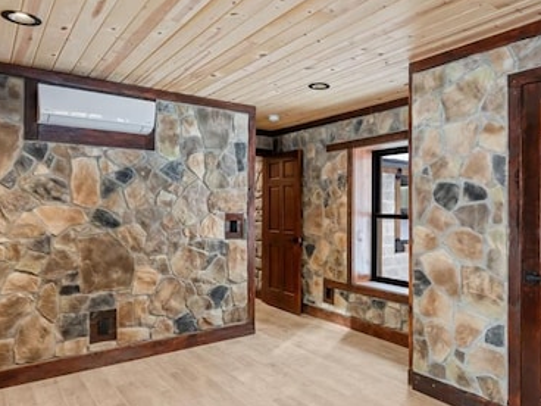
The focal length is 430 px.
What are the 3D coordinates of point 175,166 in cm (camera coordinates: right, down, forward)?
(-91, -35, 435)

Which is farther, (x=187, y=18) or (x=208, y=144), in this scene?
(x=208, y=144)

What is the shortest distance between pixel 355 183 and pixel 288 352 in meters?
2.05

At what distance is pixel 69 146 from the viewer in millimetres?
3856

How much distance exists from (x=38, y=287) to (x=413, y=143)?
127 inches

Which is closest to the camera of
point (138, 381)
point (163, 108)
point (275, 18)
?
point (275, 18)

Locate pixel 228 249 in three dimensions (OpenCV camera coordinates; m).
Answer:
(-0.43, 0.50, 4.68)

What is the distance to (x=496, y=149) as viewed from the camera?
2676mm

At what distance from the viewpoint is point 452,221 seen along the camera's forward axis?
2.95 meters

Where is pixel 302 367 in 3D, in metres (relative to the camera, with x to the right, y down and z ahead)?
(0.29, 1.44, 3.73)

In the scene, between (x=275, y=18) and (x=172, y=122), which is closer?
(x=275, y=18)

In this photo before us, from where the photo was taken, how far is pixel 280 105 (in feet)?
15.5

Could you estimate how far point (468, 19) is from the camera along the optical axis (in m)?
2.45

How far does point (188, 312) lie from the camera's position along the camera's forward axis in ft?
14.4

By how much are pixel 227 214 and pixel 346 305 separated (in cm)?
179

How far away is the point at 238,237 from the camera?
15.5 ft

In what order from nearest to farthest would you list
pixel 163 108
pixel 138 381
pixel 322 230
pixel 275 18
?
1. pixel 275 18
2. pixel 138 381
3. pixel 163 108
4. pixel 322 230

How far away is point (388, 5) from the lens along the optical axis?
90.8 inches

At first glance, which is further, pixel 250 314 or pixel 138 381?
pixel 250 314

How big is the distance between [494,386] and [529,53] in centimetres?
212

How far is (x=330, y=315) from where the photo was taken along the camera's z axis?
5242 millimetres

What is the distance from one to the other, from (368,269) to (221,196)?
196cm

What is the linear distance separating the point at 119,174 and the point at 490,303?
325 cm
